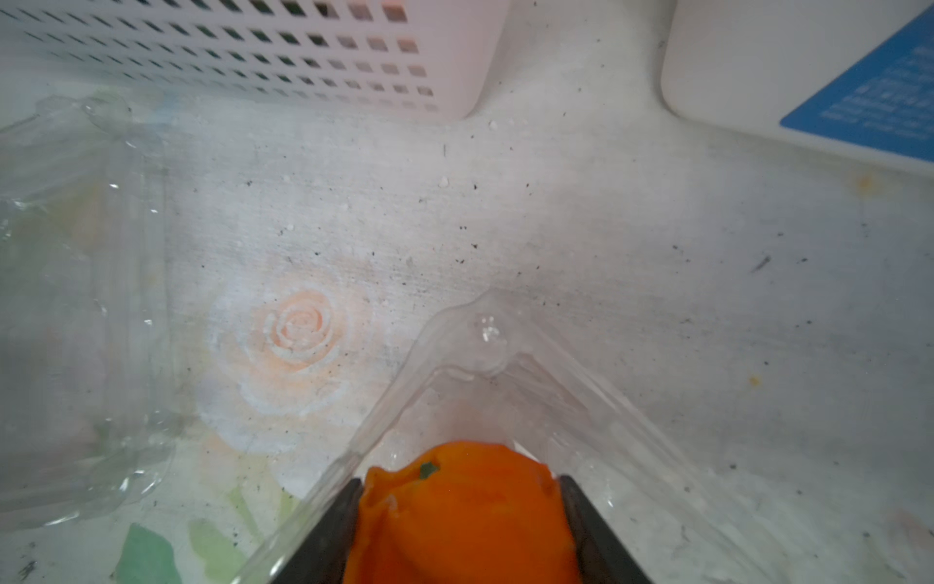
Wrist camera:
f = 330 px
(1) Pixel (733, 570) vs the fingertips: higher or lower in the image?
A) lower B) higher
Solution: A)
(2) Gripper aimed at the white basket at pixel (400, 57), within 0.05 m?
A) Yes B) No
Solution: B)
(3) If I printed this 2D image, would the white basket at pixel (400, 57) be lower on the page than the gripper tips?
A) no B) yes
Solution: A)
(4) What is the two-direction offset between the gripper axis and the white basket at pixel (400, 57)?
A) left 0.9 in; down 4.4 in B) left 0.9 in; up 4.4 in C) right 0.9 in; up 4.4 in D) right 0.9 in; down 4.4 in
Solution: B)
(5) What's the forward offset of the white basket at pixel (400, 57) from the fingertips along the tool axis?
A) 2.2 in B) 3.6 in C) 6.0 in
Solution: B)
